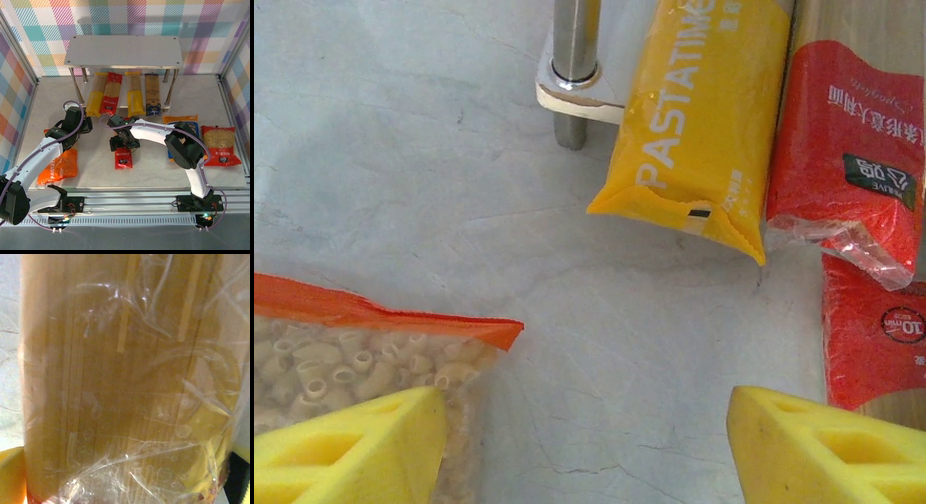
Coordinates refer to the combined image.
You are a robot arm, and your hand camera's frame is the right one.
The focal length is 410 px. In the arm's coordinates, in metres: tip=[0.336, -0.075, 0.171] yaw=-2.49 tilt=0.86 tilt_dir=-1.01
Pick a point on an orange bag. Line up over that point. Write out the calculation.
Orange bag: pixel (359, 346)
Where the gripper would land: (559, 421)
Error right in the picture ≈ -0.099 m
Error up in the picture ≈ 0.033 m
Picture right, in the arm's axes = (cos(yaw), sin(yaw)) = (cos(-2.49), sin(-2.49)) = (-0.795, -0.606)
Picture up, in the arm's axes = (-sin(yaw), cos(yaw)) = (0.606, -0.795)
Move = error right · picture right + error up · picture up = -0.099 · (-0.795, -0.606) + 0.033 · (0.606, -0.795) = (0.099, 0.034) m
New position = tip + move = (0.336, -0.075) + (0.099, 0.034) = (0.435, -0.041) m
Distance to move = √(0.099² + 0.034²) = 0.105 m
Lined up to begin with (within 0.02 m)? 0.105 ≥ 0.02, so no
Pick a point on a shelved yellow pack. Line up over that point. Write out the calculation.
Shelved yellow pack: pixel (700, 115)
Where the gripper would land: (559, 421)
Error right in the picture ≈ 0.060 m
Error up in the picture ≈ 0.129 m
Picture right, in the arm's axes = (cos(yaw), sin(yaw)) = (cos(-2.49), sin(-2.49)) = (-0.795, -0.606)
Picture up, in the arm's axes = (-sin(yaw), cos(yaw)) = (0.606, -0.795)
Move = error right · picture right + error up · picture up = 0.060 · (-0.795, -0.606) + 0.129 · (0.606, -0.795) = (0.030, -0.139) m
New position = tip + move = (0.336, -0.075) + (0.030, -0.139) = (0.366, -0.214) m
Distance to move = √(0.030² + (-0.139)²) = 0.142 m
Lined up to begin with (within 0.02 m)? 0.142 ≥ 0.02, so no
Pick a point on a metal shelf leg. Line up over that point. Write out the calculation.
Metal shelf leg: pixel (572, 53)
Where the gripper would land: (559, 421)
Error right in the picture ≈ 0.000 m
Error up in the picture ≈ 0.178 m
Picture right, in the arm's axes = (cos(yaw), sin(yaw)) = (cos(-2.49), sin(-2.49)) = (-0.795, -0.606)
Picture up, in the arm's axes = (-sin(yaw), cos(yaw)) = (0.606, -0.795)
Move = error right · picture right + error up · picture up = 0.000 · (-0.795, -0.606) + 0.178 · (0.606, -0.795) = (0.108, -0.142) m
New position = tip + move = (0.336, -0.075) + (0.108, -0.142) = (0.444, -0.217) m
Distance to move = √(0.108² + (-0.142)²) = 0.178 m
Lined up to begin with (within 0.02 m)? 0.178 ≥ 0.02, so no
